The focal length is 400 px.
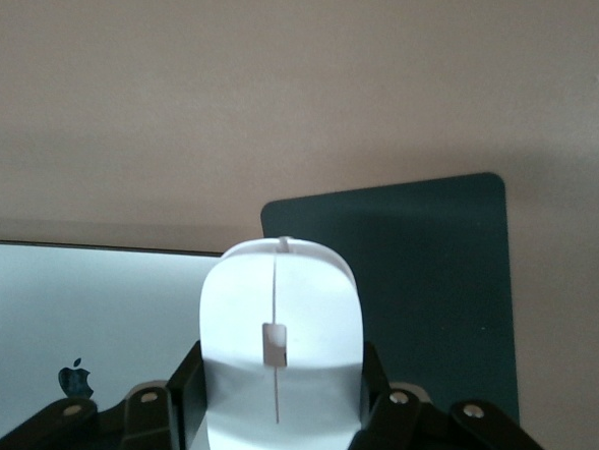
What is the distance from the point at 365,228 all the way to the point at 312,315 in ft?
0.498

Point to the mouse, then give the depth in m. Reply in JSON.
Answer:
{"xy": [281, 326], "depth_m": 0.127}

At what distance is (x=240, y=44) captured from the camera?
0.854ft

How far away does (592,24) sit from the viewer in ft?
0.748

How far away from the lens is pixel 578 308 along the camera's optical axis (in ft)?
0.850

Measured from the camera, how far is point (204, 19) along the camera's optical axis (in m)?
0.261

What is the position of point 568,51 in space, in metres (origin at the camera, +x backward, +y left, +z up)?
(-0.232, -0.163, 0.105)

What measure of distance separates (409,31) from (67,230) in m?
0.284

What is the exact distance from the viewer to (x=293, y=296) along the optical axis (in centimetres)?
12.5

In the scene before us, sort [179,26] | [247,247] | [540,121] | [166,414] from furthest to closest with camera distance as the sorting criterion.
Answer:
[179,26]
[540,121]
[247,247]
[166,414]

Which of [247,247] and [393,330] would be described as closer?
[247,247]

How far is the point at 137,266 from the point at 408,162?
0.672 ft

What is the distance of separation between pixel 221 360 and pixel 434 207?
0.182 metres

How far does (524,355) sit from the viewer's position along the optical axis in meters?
0.270

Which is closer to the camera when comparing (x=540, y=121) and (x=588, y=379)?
(x=540, y=121)

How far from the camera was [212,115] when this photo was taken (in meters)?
0.272

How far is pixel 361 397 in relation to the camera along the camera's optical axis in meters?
0.134

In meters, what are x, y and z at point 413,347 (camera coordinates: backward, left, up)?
(-0.280, -0.082, -0.088)
